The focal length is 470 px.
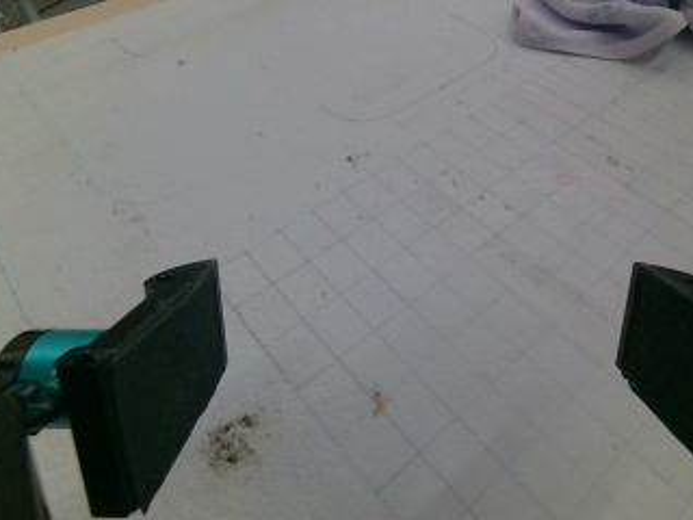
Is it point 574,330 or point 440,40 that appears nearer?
point 574,330

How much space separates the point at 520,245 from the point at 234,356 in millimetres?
138

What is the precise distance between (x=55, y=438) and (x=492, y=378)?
0.164 m

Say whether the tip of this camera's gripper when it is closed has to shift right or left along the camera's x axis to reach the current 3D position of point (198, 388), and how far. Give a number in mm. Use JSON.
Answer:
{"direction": "left", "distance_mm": 44}

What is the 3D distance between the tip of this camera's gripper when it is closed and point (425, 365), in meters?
0.082

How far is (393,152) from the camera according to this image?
26.3cm

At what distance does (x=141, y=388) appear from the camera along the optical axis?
71mm

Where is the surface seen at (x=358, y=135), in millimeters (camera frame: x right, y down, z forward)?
(7, -72, 273)

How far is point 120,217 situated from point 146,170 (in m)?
0.035

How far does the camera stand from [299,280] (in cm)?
21.3

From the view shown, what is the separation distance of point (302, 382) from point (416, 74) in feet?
0.722

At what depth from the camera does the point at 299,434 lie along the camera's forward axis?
172 millimetres

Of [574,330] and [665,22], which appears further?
[665,22]

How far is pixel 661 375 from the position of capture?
0.083m

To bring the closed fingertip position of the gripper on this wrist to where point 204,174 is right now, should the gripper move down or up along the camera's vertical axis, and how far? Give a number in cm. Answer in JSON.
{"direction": "up", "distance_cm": 5.4}

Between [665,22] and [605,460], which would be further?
[665,22]

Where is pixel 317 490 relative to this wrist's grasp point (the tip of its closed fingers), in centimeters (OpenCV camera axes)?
(-2.6, 7.1, 4.8)

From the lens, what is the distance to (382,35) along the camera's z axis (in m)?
0.340

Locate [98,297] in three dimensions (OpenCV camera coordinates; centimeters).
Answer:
(-10.8, 1.7, 21.2)

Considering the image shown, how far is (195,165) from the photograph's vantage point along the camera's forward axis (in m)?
0.263

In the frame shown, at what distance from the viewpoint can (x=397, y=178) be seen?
0.821 feet

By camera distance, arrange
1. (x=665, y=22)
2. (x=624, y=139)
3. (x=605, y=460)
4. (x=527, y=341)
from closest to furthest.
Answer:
(x=605, y=460)
(x=527, y=341)
(x=624, y=139)
(x=665, y=22)

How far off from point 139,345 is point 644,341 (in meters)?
0.091

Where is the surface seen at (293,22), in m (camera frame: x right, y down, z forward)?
(-0.039, -0.179, 0.356)

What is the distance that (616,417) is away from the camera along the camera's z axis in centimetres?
16.9

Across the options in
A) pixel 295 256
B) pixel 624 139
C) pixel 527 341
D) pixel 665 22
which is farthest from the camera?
pixel 665 22

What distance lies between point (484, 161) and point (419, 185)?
0.136ft
